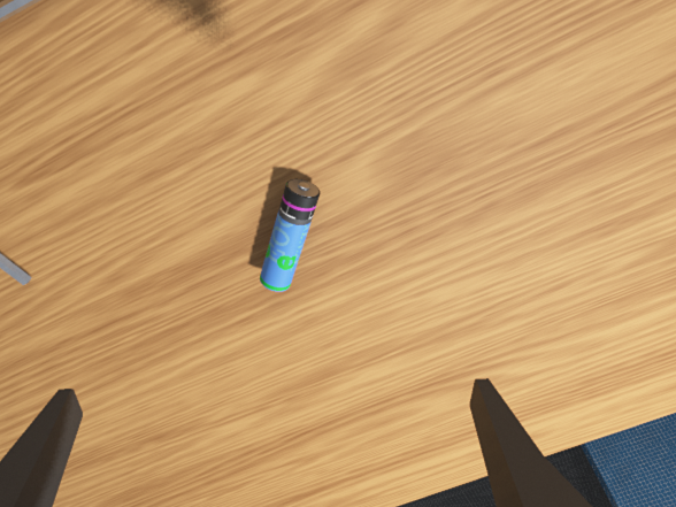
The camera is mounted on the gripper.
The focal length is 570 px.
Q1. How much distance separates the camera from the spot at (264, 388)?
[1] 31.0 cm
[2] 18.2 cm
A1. [1]

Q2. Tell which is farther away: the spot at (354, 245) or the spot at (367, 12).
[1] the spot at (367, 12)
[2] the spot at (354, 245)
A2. [2]

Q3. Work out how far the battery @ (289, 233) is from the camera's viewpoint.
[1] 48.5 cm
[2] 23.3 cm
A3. [2]

